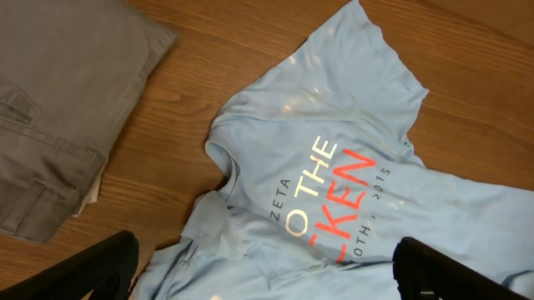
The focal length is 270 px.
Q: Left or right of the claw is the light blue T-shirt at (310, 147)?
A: right
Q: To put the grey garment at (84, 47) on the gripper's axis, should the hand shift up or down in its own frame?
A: up
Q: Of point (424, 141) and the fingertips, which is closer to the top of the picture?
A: point (424, 141)
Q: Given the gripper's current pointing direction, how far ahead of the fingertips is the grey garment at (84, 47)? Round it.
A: approx. 0.21 meters
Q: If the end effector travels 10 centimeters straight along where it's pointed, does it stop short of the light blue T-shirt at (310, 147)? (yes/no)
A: yes
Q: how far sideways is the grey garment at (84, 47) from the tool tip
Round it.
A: left: 0.18 meters
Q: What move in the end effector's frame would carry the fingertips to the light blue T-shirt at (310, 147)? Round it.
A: right: 0.06 meters, down: 0.09 meters and forward: 0.27 meters
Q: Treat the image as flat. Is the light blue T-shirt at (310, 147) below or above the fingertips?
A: above
